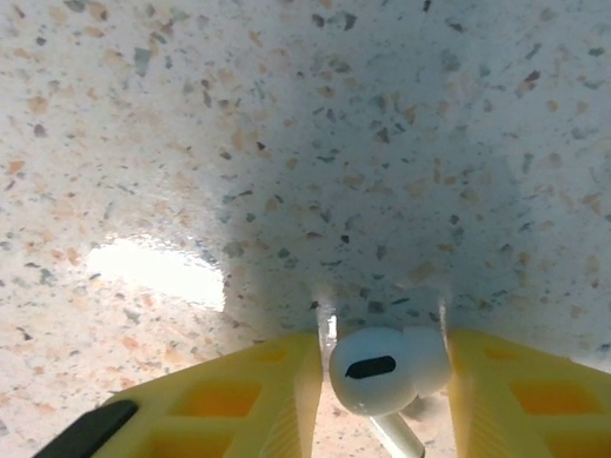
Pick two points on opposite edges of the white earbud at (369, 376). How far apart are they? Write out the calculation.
Real size ≈ 1.9 cm
Endpoints: (329, 364), (426, 395)
Size in the image = sqrt((426 - 329)^2 + (395 - 364)^2) = 102 px
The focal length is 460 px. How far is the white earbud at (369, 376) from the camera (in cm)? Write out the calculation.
Depth = focal length * real size / size in the image = 460 * 1.9 / 102 = 8.6 cm
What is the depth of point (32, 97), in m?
0.07
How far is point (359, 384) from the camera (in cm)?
8.2
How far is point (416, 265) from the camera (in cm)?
8.6
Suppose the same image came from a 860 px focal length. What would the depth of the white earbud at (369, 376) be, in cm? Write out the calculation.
Depth = focal length * real size / size in the image = 860 * 1.9 / 102 = 16.0 cm
